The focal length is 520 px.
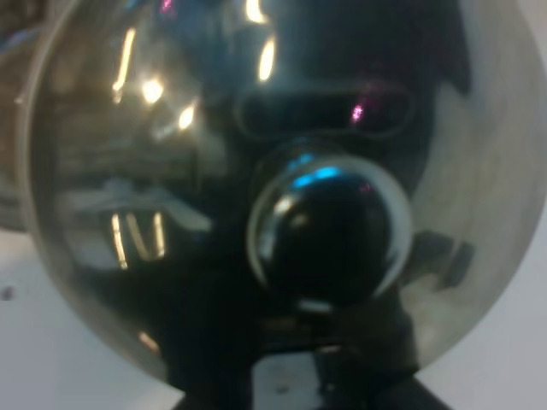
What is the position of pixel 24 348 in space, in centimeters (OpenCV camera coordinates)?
(-10.8, 6.2, 22.6)

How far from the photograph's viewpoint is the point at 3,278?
0.701ft

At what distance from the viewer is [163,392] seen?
0.28 m

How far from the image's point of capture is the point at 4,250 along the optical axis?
211 mm

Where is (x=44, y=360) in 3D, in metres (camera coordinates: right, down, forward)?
(-0.103, 0.069, 0.234)

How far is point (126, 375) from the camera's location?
0.862 feet

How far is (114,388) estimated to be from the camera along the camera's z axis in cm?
26.1

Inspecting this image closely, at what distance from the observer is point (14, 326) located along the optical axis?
0.725 ft

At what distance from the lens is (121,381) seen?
10.32 inches

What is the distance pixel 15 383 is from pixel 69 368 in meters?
0.02

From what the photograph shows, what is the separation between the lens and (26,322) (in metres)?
0.22

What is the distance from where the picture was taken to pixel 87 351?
0.807 ft

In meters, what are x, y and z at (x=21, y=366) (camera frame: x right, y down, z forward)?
(-0.110, 0.069, 0.228)
